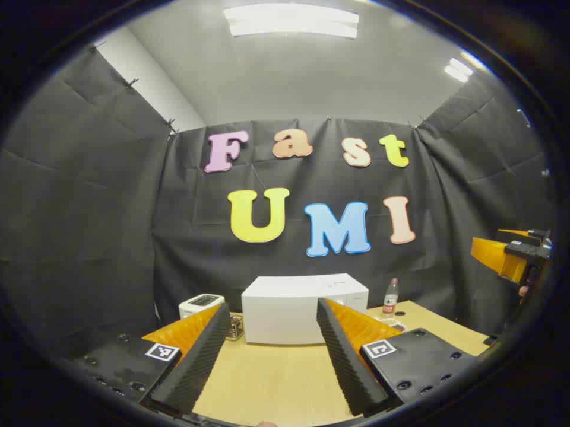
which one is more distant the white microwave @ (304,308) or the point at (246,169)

the point at (246,169)

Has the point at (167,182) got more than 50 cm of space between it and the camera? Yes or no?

yes

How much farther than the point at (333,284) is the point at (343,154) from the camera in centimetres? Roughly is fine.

approx. 49 cm

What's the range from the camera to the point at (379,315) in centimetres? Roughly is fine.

approx. 73 cm

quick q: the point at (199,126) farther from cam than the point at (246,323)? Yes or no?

yes

